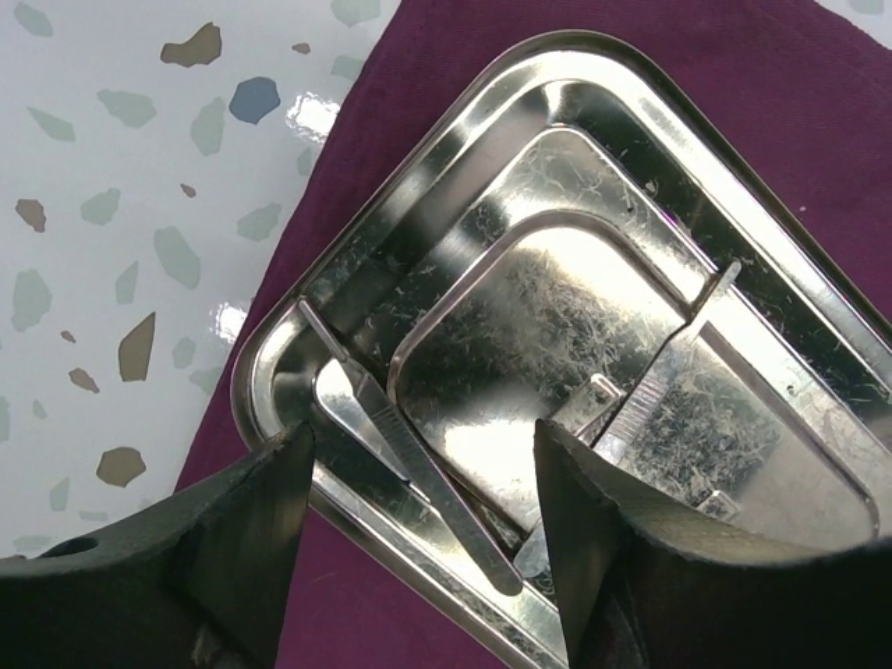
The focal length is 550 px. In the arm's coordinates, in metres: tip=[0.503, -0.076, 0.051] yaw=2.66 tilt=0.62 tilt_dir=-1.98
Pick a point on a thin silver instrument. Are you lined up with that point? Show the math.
Thin silver instrument: pixel (410, 449)
Spot straight below the gripper: (432, 393)
Error right in the picture ≈ -0.008 m
Error up in the picture ≈ -0.020 m
Picture right, in the arm's axes = (cos(yaw), sin(yaw)) = (cos(2.66), sin(2.66)) = (-0.886, 0.463)
Picture up, in the arm's axes = (-sin(yaw), cos(yaw)) = (-0.463, -0.886)
Move = error right × picture right + error up × picture up = -0.008 × (-0.886, 0.463) + (-0.020) × (-0.463, -0.886) = (0.016, 0.014) m
New position = tip + move = (0.503, -0.076) + (0.016, 0.014) = (0.519, -0.062) m
Distance to move = √(0.016² + 0.014²) = 0.021 m
Lined up (within 0.02 m)? 0.021 ≥ 0.02, so no
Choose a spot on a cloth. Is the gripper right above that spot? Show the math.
Cloth: pixel (790, 82)
Spot straight below the gripper: (432, 393)
Error right in the picture ≈ 0.101 m
Error up in the picture ≈ 0.096 m
Picture right, in the arm's axes = (cos(yaw), sin(yaw)) = (cos(2.66), sin(2.66)) = (-0.886, 0.463)
Picture up, in the arm's axes = (-sin(yaw), cos(yaw)) = (-0.463, -0.886)
Move = error right × picture right + error up × picture up = 0.101 × (-0.886, 0.463) + 0.096 × (-0.463, -0.886) = (-0.134, -0.038) m
New position = tip + move = (0.503, -0.076) + (-0.134, -0.038) = (0.369, -0.114) m
Distance to move = √((-0.134)² + (-0.038)²) = 0.139 m
Lined up (within 0.02 m)? 0.139 ≥ 0.02, so no
